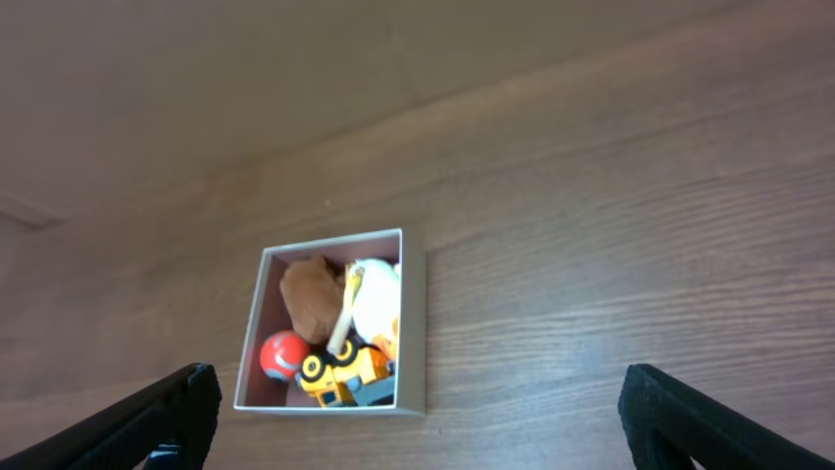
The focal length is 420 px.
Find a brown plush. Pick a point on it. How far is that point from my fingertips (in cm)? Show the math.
Where the fingertips would meet: at (412, 389), depth: about 9.5 cm
Brown plush: at (311, 289), depth: about 50.0 cm
Forward = object depth - fingertip depth = 50.0 - 9.5 = 40.5 cm
Right of the fingertips: about -12.1 cm
Down from the fingertips: about 3.1 cm
Distance = sqrt(forward^2 + right^2 + down^2) = sqrt(40.5^2 + (-12.1)^2 + 3.1^2) = 42.4 cm
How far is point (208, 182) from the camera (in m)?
0.794
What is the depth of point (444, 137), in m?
0.643
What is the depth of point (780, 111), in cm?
48.5
